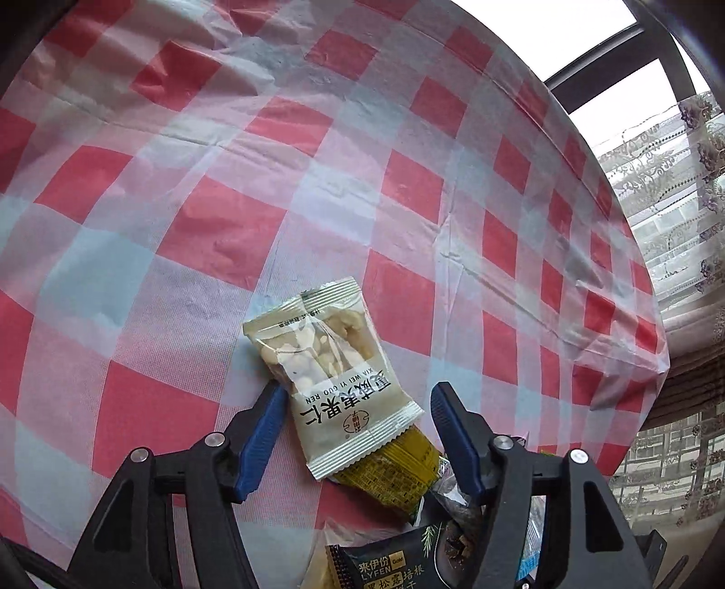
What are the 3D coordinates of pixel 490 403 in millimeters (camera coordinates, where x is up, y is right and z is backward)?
(-69, 103, -191)

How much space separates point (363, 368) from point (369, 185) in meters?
0.135

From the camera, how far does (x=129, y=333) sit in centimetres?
9.4

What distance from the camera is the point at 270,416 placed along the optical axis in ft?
0.312

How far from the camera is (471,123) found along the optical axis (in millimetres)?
229

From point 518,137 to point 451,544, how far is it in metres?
0.396

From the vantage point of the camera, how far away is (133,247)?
102 millimetres

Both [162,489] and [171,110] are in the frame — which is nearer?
[162,489]

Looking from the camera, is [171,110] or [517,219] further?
[517,219]

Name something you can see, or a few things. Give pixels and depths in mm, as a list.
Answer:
- cream nut packet [331,367]: 116 mm

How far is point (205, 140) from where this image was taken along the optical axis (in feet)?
0.443

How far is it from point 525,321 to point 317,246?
22.1 centimetres

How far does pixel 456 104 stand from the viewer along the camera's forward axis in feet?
0.720

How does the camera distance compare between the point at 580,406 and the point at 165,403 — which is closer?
the point at 165,403

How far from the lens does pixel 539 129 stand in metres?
0.248

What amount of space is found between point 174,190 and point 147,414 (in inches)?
4.56

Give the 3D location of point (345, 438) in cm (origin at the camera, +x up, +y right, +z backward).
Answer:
(-5.4, -0.5, -11.2)

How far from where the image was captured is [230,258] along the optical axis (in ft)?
0.418
